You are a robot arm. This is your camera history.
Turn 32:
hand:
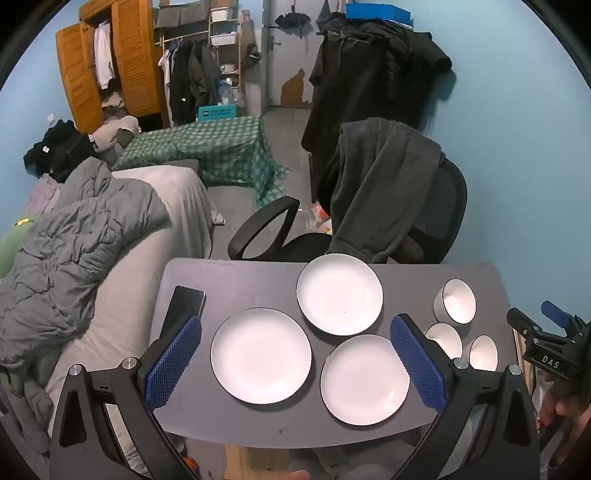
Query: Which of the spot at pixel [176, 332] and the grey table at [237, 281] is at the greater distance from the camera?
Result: grey table at [237, 281]
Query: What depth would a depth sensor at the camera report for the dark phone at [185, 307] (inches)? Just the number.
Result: 14.7
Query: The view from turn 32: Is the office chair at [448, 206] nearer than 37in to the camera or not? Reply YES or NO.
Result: YES
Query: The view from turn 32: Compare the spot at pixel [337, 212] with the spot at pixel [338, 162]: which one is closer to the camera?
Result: spot at pixel [338, 162]
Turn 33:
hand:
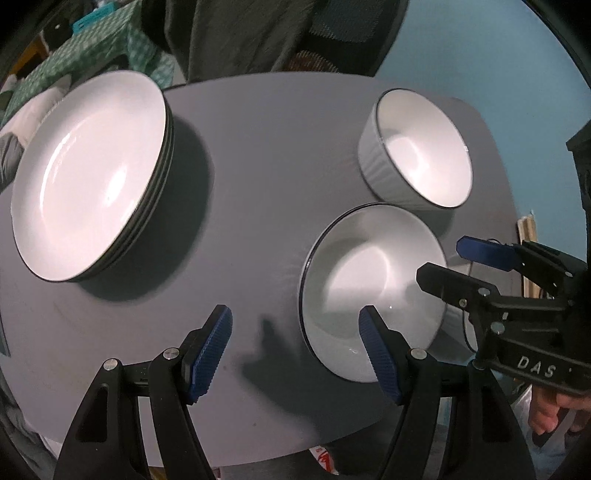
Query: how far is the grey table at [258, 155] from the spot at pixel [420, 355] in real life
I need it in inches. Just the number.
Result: 6.4
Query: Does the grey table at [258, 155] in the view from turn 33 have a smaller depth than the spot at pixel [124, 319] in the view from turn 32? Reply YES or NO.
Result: YES
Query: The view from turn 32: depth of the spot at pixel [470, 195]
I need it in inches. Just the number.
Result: 23.0
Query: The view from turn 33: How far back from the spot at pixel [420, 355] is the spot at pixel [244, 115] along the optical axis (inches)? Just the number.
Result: 3.7
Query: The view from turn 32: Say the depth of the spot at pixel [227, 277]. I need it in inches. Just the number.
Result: 16.7
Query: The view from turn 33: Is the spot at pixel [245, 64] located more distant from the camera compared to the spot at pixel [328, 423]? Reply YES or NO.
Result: YES
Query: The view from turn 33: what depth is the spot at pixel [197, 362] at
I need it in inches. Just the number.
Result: 2.7
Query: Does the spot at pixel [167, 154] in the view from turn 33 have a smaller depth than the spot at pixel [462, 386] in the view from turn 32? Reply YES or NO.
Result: NO
